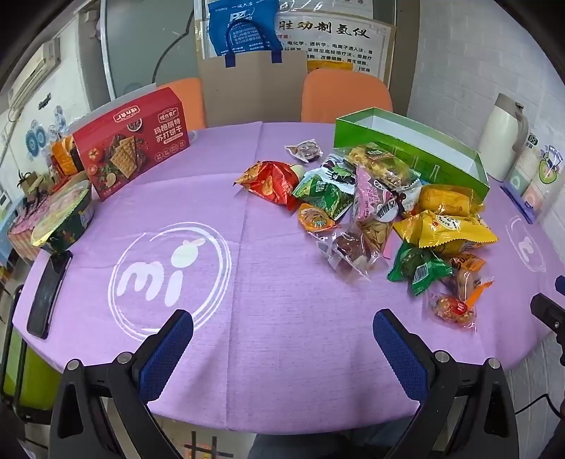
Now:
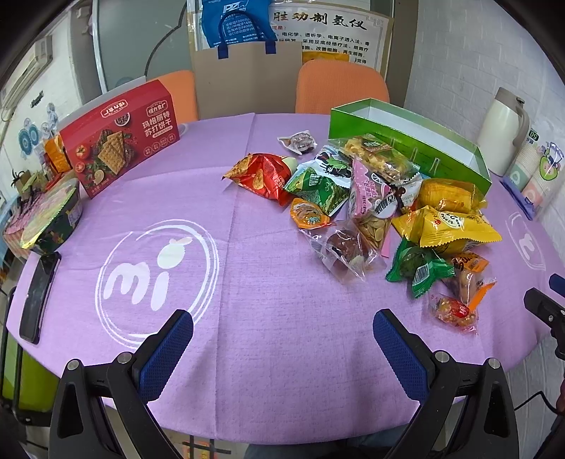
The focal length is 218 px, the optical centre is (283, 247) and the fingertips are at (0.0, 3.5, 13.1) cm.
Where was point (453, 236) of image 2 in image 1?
[450, 237]
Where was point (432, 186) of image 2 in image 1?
[431, 192]
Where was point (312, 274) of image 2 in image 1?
[319, 274]
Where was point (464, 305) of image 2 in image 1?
[462, 303]
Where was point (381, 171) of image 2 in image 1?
[383, 178]
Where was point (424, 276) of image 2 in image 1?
[424, 274]
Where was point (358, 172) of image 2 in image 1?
[361, 179]
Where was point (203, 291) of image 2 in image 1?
[216, 288]
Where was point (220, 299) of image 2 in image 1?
[233, 296]
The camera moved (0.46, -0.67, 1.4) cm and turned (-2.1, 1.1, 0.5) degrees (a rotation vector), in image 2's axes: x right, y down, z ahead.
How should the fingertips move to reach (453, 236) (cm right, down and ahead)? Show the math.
In image 1: (450, 237)
Lens distortion: too large to triangulate
Depth ≈ 13.6 cm
Right of the camera ≈ 13.6 cm
Down from the camera ≈ -0.9 cm
Offset = (right, down, depth) − fingertips = (13.6, -0.9, 13.6) − (0.0, 3.5, 13.1) = (13.6, -4.4, 0.5) cm
Would closing now pinch that exact spot? no
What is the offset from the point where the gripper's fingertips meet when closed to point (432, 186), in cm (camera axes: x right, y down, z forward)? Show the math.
In image 1: (431, 192)
Lens distortion: too large to triangulate
Depth ≈ 20.7 cm
Right of the camera ≈ 17.6 cm
Down from the camera ≈ -7.2 cm
Offset = (right, down, depth) − fingertips = (17.6, -7.2, 20.7) − (0.0, 3.5, 13.1) = (17.6, -10.7, 7.6) cm
Would closing now pinch that exact spot? no
